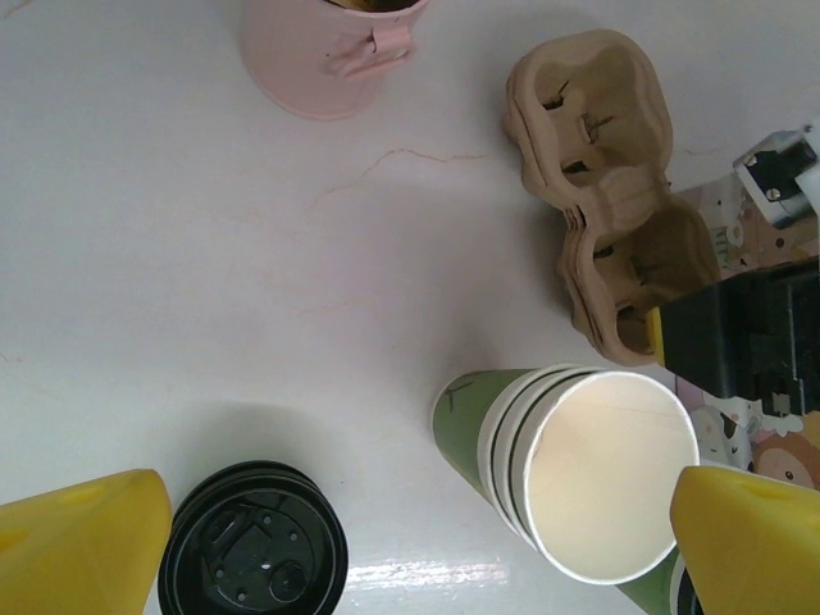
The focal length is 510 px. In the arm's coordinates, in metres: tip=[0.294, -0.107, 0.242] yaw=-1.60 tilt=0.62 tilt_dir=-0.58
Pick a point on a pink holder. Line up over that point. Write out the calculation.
Pink holder: pixel (331, 58)
Spot straight below the gripper: (288, 391)
Gap right in the image ≈ 0.011 m
Gap up in the image ≈ 0.166 m
Image right, in the arm's axes = (cos(yaw), sin(yaw)) = (cos(-1.60), sin(-1.60)) = (-0.029, -1.000)
Image up, in the arm's axes = (-sin(yaw), cos(yaw)) = (1.000, -0.029)
Move = gap right × image right + gap up × image up = 0.011 × (-0.029, -1.000) + 0.166 × (1.000, -0.029) = (0.166, -0.016) m
Target = tip + move = (0.294, -0.107) + (0.166, -0.016) = (0.460, -0.123) m
Length of the move = √(0.166² + (-0.016)²) = 0.167 m
Lined up to begin with (within 0.02 m)? 0.167 ≥ 0.02, so no
